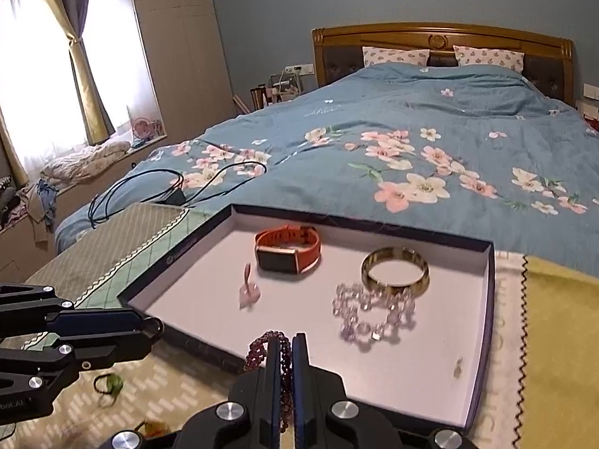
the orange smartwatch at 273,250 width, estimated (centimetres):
6.2
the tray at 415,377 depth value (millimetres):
202
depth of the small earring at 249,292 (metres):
0.292
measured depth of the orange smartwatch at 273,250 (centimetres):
30.8
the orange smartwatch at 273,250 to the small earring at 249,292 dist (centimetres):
4.6
